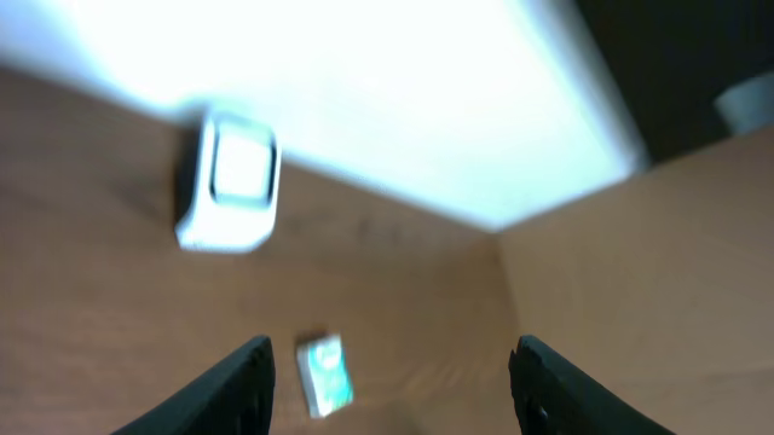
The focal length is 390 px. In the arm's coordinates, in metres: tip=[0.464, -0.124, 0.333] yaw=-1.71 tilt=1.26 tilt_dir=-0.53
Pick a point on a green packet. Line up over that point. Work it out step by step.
Green packet: pixel (327, 382)
Where the gripper would land: below the picture
Gap right in the picture ≈ 0.243 m
Gap up in the picture ≈ 0.080 m
Picture right, in the arm's axes = (cos(yaw), sin(yaw)) = (cos(-1.71), sin(-1.71)) = (-0.139, -0.990)
Picture up, in the arm's axes = (-sin(yaw), cos(yaw)) = (0.990, -0.139)
Move = gap right × picture right + gap up × picture up = 0.243 × (-0.139, -0.990) + 0.080 × (0.990, -0.139) = (0.045, -0.252) m
Target = tip + move = (0.464, -0.124) + (0.045, -0.252) = (0.509, -0.376) m
Length of the move = √(0.045² + (-0.252)²) = 0.256 m
Lined up already (within 0.02 m)? 0.256 ≥ 0.02, so no
